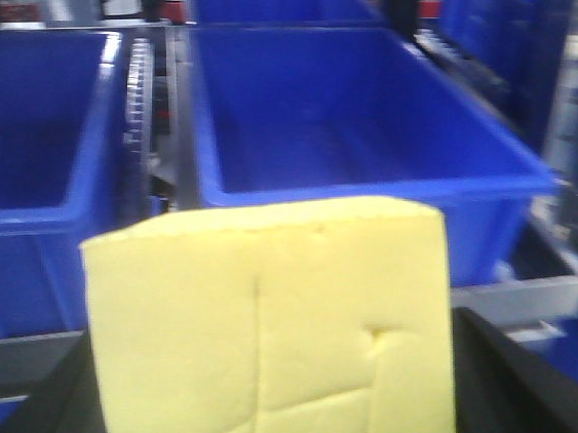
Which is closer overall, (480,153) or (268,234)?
(268,234)

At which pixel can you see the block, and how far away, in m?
[274, 324], 0.084 m

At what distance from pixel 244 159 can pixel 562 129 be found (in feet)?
1.591

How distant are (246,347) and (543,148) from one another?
0.809 metres

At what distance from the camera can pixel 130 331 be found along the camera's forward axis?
0.272ft

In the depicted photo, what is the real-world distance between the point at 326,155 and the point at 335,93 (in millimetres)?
159

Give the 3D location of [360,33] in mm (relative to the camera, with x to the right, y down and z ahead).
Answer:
(127, -324, 895)

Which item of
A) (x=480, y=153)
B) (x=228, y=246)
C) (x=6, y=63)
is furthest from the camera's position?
(x=6, y=63)

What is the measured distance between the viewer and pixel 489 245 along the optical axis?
570 mm

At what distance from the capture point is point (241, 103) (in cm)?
92.0

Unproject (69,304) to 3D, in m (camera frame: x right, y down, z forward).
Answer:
(-0.221, 0.088, 0.514)

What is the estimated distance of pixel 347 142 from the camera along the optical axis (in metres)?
0.902

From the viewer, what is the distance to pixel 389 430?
0.090 m

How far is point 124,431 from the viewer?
0.085 m

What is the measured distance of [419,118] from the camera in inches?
31.20

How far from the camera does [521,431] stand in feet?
0.270

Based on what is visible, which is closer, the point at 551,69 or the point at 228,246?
the point at 228,246

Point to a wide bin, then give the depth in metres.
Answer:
[365, 110], 0.974 metres
